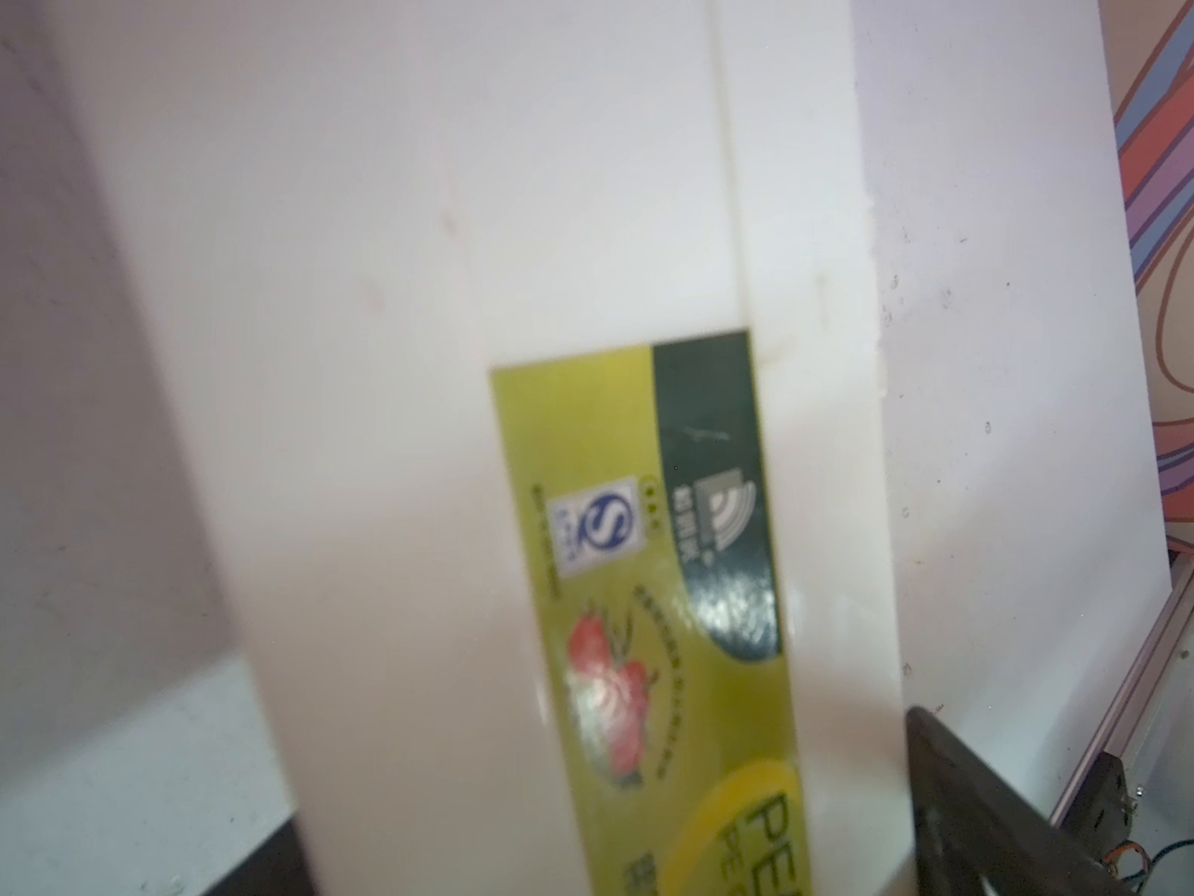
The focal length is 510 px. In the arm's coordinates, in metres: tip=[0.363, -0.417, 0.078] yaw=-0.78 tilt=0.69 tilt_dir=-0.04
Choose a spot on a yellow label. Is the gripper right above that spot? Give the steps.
Yellow label: pixel (630, 431)
Where the gripper would land: (655, 735)
Error right in the image ≈ -0.022 m
Error up in the image ≈ 0.053 m
Image right, in the arm's axes = (cos(yaw), sin(yaw)) = (cos(-0.78), sin(-0.78)) = (0.711, -0.703)
Image up, in the arm's axes = (-sin(yaw), cos(yaw)) = (0.703, 0.711)
Move = error right × image right + error up × image up = -0.022 × (0.711, -0.703) + 0.053 × (0.703, 0.711) = (0.022, 0.053) m
Target = tip + move = (0.363, -0.417) + (0.022, 0.053) = (0.385, -0.364) m
Length of the move = √(0.022² + 0.053²) = 0.057 m
Lined up (within 0.02 m)? 0.057 ≥ 0.02, so no
